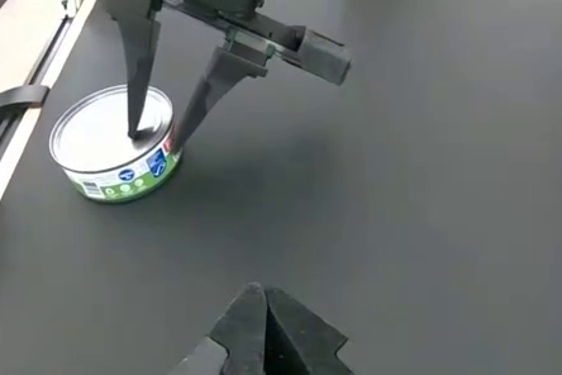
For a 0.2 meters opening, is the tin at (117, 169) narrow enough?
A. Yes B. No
A
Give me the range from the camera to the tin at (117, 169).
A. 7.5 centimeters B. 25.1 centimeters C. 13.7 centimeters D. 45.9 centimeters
B
